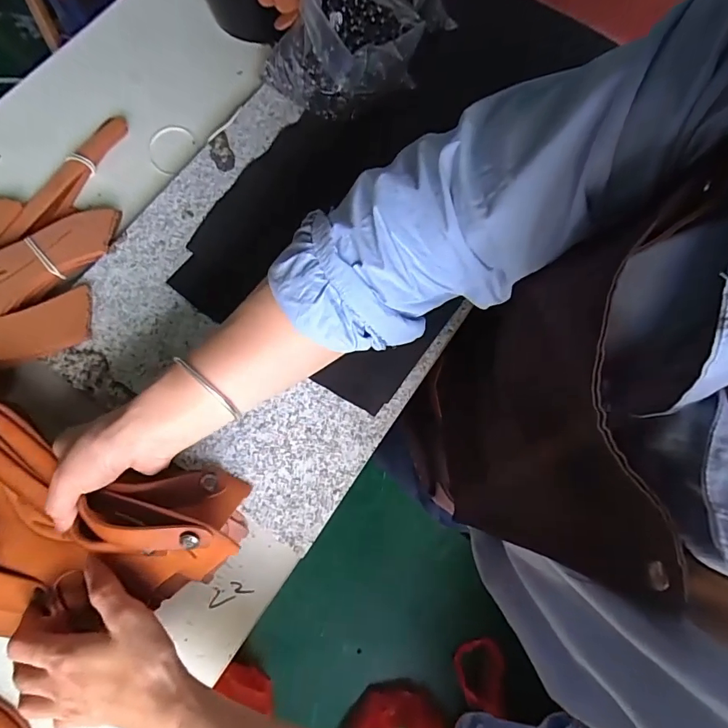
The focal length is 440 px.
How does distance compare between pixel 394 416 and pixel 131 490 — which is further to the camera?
pixel 394 416

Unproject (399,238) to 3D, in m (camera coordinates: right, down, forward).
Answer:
(0.019, -0.072, 0.259)

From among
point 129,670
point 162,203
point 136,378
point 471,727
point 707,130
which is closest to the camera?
point 707,130

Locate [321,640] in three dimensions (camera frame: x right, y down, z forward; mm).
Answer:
(-101, 633, 989)

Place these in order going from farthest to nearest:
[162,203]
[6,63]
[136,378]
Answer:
[6,63] > [162,203] > [136,378]

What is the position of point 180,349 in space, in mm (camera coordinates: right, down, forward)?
(-158, -12, 369)

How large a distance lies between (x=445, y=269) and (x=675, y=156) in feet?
0.375

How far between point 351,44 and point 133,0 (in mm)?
225

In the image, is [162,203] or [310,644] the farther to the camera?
[310,644]

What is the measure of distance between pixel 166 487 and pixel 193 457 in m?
0.037

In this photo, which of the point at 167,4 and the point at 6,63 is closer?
the point at 167,4

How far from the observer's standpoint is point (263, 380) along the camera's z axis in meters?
0.293

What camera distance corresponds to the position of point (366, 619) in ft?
3.289

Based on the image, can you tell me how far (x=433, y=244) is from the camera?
254 mm

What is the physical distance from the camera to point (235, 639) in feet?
1.078

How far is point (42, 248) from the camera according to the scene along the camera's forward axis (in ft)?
1.254

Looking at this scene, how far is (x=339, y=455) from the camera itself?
13.90 inches

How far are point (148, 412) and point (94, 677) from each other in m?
0.161

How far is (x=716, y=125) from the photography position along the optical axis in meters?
0.167

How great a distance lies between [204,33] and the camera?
0.477 metres

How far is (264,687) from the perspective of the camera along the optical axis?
2.990ft

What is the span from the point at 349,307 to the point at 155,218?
24.1 centimetres

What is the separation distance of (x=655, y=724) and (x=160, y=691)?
0.830 feet
